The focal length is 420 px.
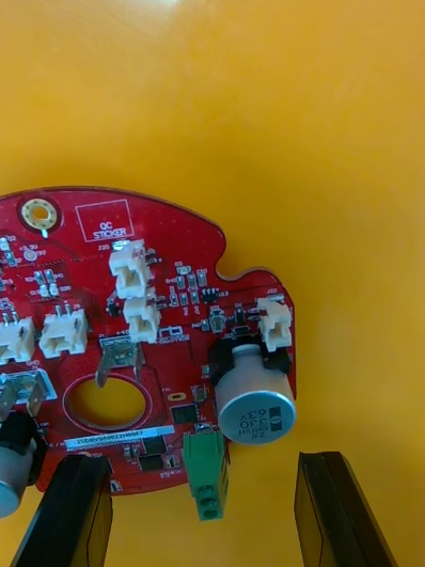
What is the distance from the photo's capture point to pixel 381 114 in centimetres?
8.6

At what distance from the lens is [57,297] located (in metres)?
0.08

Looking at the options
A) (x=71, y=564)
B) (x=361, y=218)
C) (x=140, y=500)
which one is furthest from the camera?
(x=140, y=500)

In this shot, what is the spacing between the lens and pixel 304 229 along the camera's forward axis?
0.312ft

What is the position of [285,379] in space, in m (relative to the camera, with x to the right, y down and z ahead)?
(0.015, 0.020, 0.087)

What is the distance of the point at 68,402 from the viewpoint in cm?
10.0

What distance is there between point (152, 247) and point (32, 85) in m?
0.04

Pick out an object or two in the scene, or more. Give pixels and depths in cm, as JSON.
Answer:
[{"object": "round red circuit board", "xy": [122, 334], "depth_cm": 9.0}]

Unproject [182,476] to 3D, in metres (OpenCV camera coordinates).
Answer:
(-0.009, 0.054, 0.118)

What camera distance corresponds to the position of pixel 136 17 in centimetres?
7.7

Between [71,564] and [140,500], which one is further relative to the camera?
[140,500]

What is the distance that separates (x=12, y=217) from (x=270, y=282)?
51mm

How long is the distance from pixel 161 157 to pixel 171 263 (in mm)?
23

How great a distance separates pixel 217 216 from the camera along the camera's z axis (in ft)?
0.30

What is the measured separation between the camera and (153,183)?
0.09 m

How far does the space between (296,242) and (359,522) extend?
0.190 feet

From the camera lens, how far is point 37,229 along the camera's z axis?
77mm

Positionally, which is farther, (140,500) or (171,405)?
(140,500)
